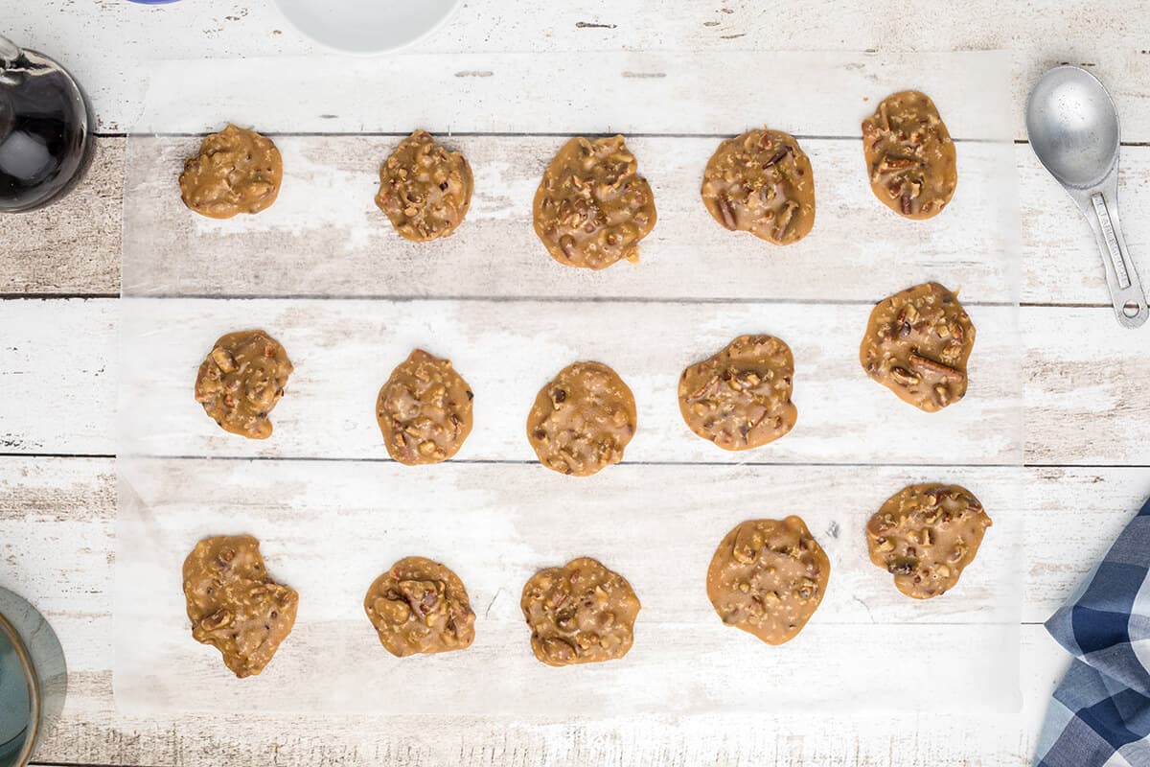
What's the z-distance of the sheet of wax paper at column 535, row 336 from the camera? 19.7 inches
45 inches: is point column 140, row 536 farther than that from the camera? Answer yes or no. no
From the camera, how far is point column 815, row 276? 19.7 inches
